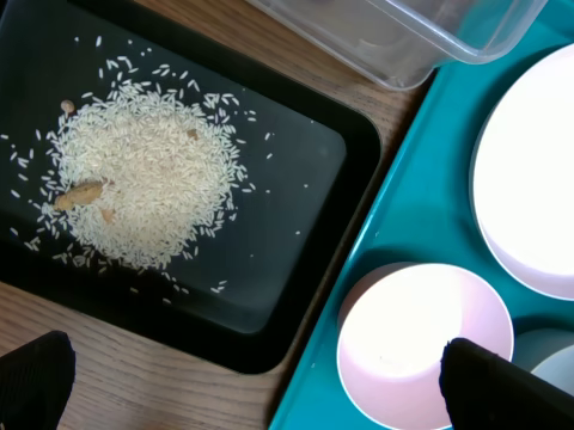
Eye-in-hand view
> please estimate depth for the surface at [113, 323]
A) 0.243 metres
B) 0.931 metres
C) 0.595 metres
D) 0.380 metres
A
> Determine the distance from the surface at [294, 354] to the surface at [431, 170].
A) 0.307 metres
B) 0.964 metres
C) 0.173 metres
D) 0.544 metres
C
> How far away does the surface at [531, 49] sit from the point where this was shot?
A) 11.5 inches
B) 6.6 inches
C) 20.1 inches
A
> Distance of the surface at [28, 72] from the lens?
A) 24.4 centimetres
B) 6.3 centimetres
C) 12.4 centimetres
A
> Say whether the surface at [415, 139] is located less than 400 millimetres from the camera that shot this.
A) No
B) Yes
B
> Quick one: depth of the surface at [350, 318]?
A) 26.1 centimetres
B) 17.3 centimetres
A
